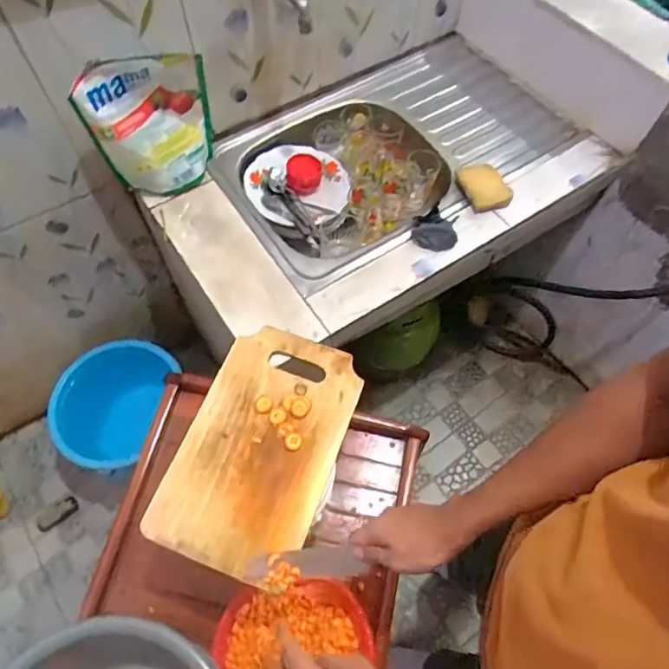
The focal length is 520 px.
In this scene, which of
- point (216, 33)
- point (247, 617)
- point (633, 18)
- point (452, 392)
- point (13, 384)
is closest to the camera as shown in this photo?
point (247, 617)

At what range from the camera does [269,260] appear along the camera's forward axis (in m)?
0.901

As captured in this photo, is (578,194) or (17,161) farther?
(578,194)

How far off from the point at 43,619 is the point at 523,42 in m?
1.695

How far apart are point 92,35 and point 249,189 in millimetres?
351

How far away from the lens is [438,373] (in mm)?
1559

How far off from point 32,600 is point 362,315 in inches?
43.14

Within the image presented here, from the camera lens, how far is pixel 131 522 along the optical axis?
78.3 centimetres

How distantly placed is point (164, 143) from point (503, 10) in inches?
30.18

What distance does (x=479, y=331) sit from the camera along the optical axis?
5.121 feet

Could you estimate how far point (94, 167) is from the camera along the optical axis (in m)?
0.929

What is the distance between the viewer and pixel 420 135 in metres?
1.103

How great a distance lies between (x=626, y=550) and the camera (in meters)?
0.301

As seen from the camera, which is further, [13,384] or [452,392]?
[452,392]

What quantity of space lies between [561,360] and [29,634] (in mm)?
1555

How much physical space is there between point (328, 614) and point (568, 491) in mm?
394

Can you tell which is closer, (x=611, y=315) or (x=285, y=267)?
(x=285, y=267)

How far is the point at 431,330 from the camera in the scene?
1.506 m

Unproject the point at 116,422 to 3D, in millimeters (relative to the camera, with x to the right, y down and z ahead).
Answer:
(-499, 201, 1201)

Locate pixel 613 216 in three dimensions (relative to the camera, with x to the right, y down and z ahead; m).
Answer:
(0.601, -0.254, 1.127)

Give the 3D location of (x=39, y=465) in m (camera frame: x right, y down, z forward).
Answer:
(-0.799, 0.355, 1.419)

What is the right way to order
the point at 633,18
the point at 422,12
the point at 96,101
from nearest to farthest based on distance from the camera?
the point at 96,101 → the point at 633,18 → the point at 422,12

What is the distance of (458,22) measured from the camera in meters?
1.196
